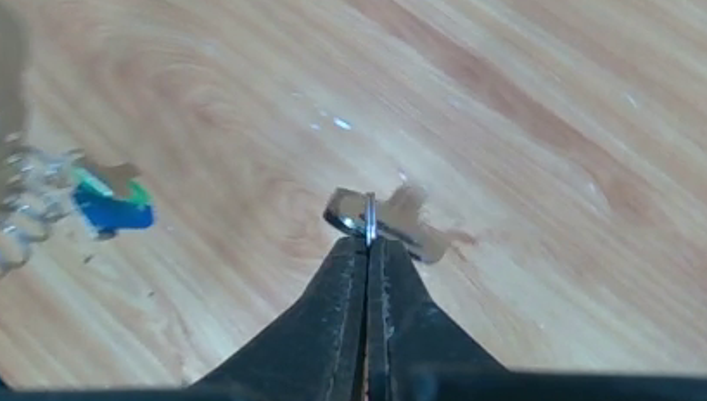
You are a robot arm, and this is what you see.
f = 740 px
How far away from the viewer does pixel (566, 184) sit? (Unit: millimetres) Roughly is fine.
Around 316 mm.
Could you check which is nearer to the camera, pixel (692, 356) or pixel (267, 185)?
Pixel (692, 356).
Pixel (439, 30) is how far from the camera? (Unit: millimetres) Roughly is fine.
Around 336 mm.
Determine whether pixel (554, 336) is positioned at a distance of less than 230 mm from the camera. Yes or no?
No.
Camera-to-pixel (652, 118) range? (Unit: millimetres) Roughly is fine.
Around 308 mm.
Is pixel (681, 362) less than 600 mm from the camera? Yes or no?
Yes.
